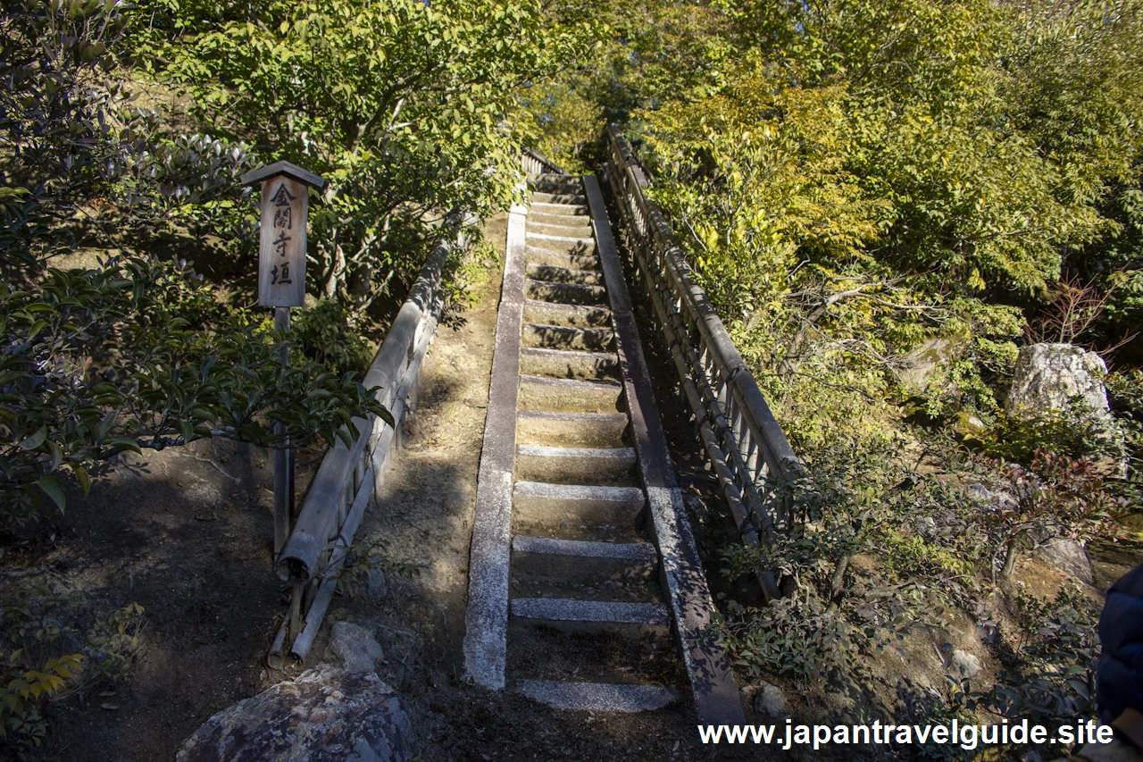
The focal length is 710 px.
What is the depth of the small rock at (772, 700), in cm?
368.2
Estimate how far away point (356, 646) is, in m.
3.480
